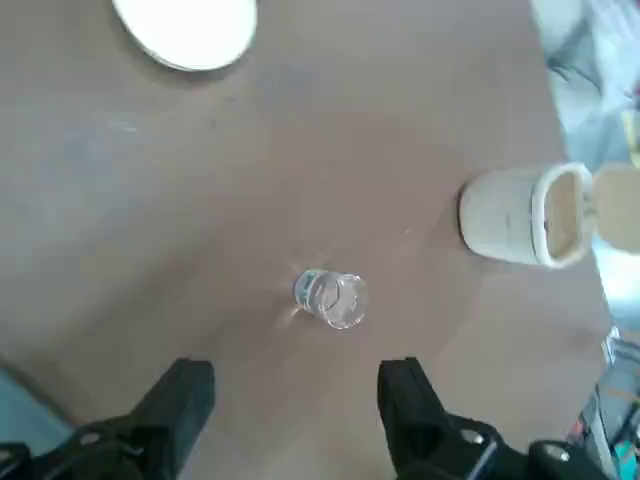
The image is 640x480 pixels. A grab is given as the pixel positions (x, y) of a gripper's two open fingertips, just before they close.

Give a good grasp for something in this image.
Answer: [[325, 331], [340, 264]]

